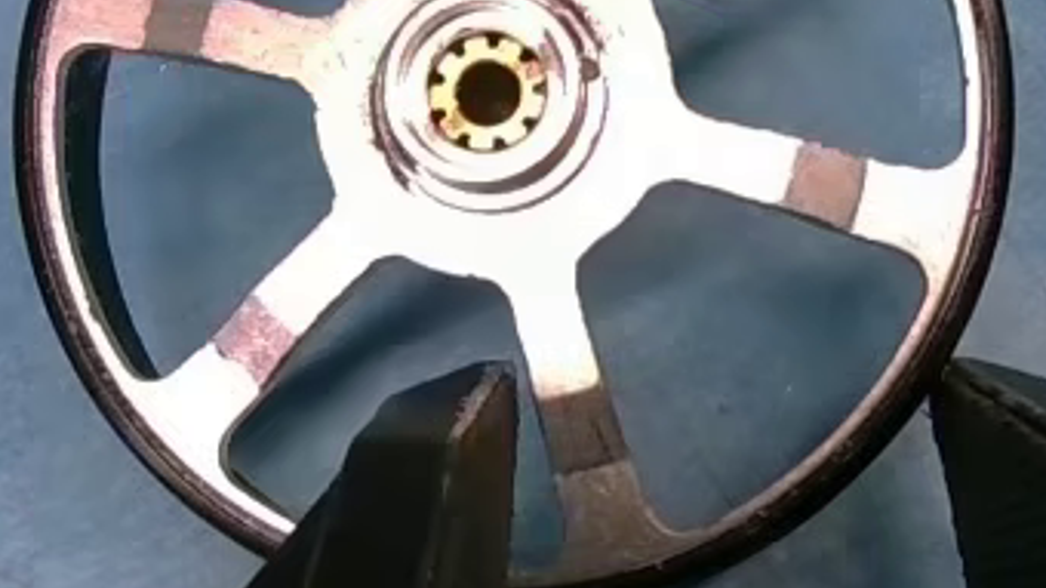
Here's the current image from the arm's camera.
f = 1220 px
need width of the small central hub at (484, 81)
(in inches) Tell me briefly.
For the small central hub at (484, 81), the width is 0.4 inches.

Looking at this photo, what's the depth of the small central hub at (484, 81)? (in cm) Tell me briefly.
The z-distance from the camera to the small central hub at (484, 81) is 10.7 centimeters.

